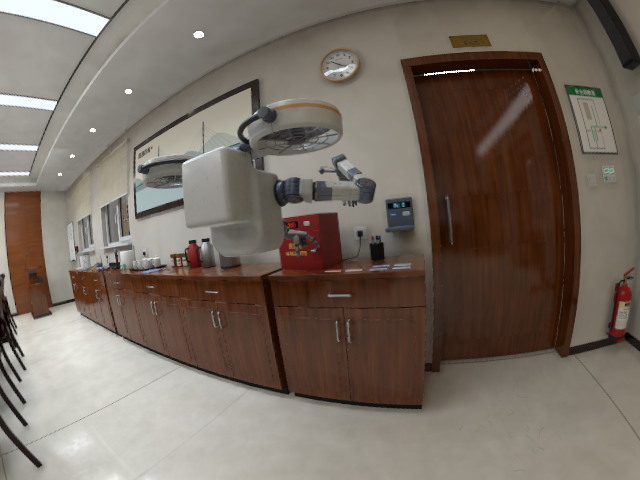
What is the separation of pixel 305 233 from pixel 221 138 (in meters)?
1.360

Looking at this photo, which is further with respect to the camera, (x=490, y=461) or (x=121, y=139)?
(x=121, y=139)

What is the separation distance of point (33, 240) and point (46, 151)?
2490 millimetres

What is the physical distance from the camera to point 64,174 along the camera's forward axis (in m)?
3.335

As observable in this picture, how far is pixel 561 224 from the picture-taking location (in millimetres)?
1264

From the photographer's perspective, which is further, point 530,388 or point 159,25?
point 159,25

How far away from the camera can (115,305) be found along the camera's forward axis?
233.3cm

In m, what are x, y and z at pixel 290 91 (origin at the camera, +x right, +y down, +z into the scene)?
(-0.227, -1.141, 1.781)

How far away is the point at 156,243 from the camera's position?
256.3cm

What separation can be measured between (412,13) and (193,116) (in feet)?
7.026

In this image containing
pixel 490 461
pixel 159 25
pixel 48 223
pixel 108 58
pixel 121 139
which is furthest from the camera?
pixel 48 223

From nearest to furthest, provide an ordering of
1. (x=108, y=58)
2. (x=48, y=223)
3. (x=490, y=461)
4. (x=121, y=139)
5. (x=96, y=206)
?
(x=490, y=461) → (x=108, y=58) → (x=121, y=139) → (x=96, y=206) → (x=48, y=223)

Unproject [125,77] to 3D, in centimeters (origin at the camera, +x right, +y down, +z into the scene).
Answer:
(-188.0, -157.0, 168.3)

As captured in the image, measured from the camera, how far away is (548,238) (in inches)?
51.82

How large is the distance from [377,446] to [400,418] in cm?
24.7

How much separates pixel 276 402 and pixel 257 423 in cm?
23.2

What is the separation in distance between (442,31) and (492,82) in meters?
0.510

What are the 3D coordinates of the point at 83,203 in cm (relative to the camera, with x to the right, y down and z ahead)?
(-460.3, -71.0, 358.7)

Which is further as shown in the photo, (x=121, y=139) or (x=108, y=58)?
(x=121, y=139)

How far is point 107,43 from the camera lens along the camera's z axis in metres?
1.325

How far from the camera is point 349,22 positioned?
1537 mm

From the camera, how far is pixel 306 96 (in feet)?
5.700

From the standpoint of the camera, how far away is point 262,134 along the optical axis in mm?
644
